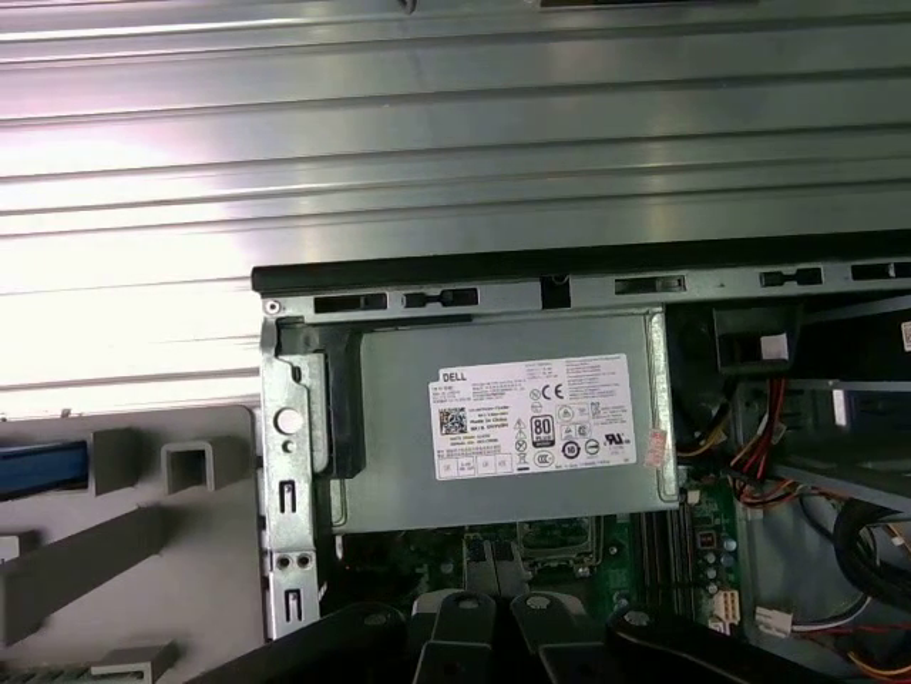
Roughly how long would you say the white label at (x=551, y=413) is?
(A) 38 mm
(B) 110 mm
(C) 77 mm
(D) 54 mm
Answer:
(C) 77 mm
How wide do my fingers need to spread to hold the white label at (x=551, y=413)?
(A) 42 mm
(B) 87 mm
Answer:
(A) 42 mm
